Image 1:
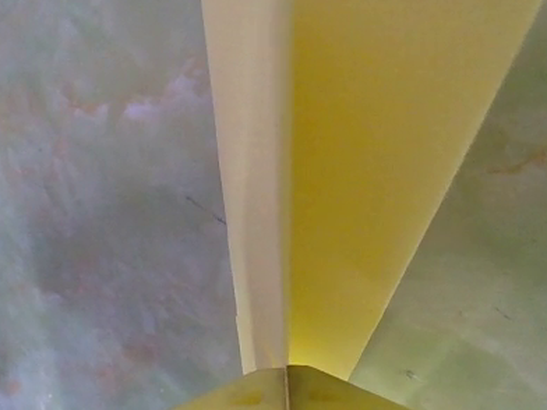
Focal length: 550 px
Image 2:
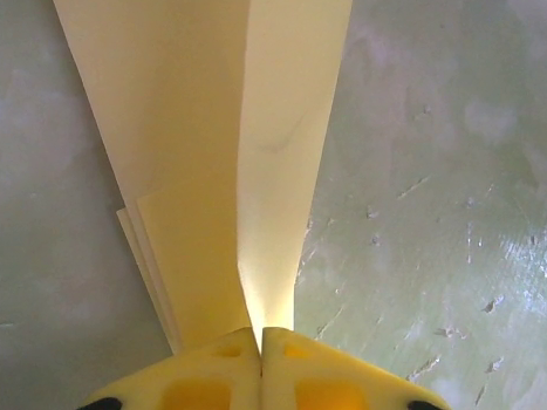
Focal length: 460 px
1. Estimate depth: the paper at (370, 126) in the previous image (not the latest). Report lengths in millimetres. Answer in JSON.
{"estimate_mm": 108}
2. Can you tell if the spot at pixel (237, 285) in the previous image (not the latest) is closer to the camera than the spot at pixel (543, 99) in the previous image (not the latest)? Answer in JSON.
{"estimate": false}
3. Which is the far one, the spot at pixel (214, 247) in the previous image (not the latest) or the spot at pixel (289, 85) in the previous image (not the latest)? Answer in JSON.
{"estimate": "spot at pixel (214, 247) in the previous image (not the latest)"}
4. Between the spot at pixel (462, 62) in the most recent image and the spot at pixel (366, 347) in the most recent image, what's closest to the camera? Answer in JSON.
{"estimate": "spot at pixel (366, 347) in the most recent image"}
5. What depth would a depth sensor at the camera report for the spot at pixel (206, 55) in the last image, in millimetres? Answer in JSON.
{"estimate_mm": 99}
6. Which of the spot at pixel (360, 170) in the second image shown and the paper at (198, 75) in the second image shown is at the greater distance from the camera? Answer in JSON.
{"estimate": "spot at pixel (360, 170) in the second image shown"}
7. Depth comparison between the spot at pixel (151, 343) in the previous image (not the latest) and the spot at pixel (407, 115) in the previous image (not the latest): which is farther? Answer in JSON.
{"estimate": "spot at pixel (151, 343) in the previous image (not the latest)"}
